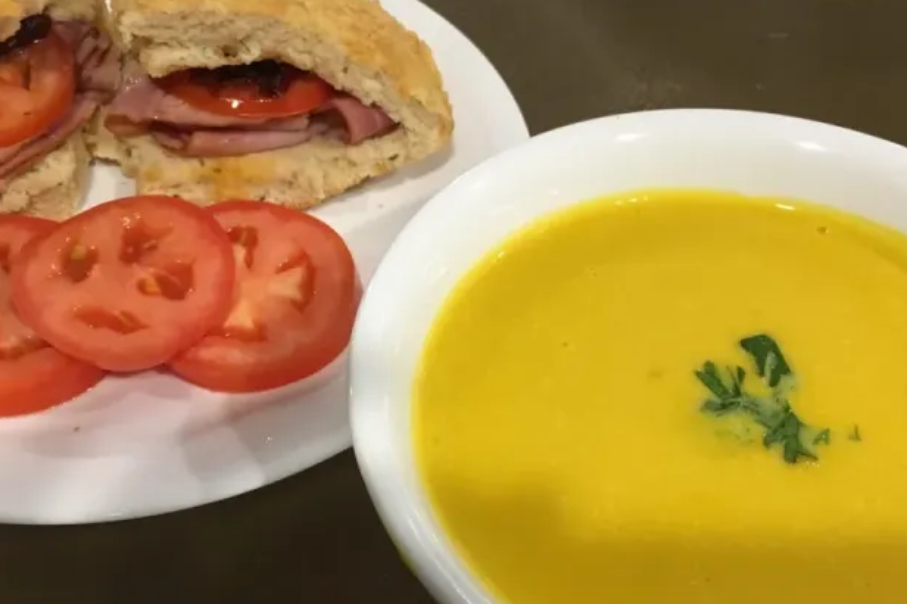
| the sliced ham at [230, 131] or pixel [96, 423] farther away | sliced ham at [230, 131] |
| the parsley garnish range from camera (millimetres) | 351 |
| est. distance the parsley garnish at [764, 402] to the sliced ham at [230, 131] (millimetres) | 203 |
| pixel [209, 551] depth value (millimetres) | 405 |
